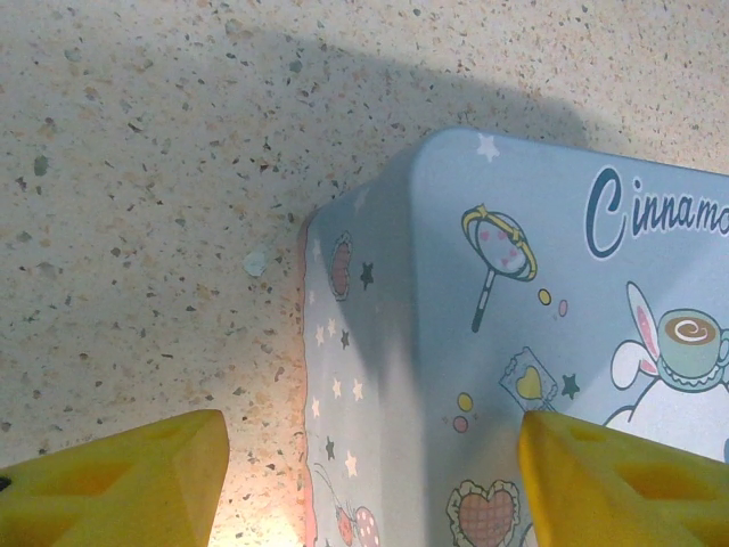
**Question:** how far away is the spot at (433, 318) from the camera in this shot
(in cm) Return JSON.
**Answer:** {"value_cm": 8.4}

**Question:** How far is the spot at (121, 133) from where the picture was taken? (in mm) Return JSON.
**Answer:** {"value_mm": 129}

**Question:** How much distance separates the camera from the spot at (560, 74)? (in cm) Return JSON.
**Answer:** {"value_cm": 21.8}

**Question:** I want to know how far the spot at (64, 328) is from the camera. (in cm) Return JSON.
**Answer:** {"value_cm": 11.9}

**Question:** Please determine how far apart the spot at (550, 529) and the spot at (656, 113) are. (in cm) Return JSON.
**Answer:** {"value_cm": 25.9}

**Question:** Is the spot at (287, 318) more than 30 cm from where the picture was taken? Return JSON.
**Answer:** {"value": false}

